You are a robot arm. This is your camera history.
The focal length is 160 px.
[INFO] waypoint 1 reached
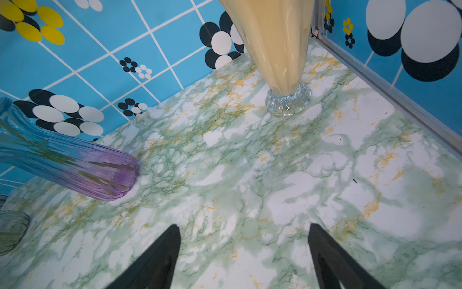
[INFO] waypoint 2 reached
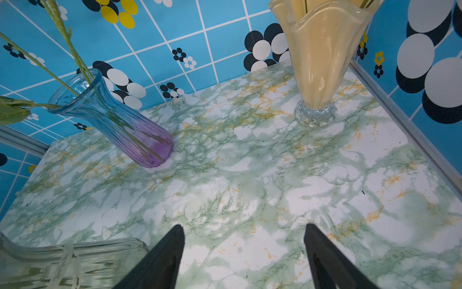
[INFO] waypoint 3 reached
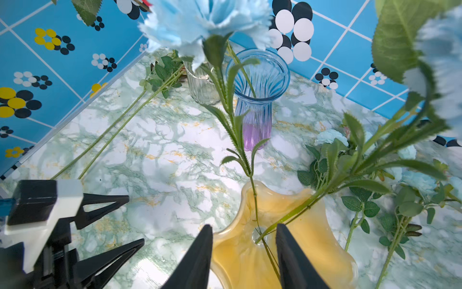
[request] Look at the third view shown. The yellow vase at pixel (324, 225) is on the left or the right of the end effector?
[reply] Confirmed: right.
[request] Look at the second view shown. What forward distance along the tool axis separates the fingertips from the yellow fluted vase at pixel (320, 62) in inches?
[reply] 8.1 inches in the pointing direction.
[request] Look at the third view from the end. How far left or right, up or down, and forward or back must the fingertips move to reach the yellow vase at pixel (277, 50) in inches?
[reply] 1.9 inches to the right, 3.7 inches up and 7.1 inches forward in the gripper frame.
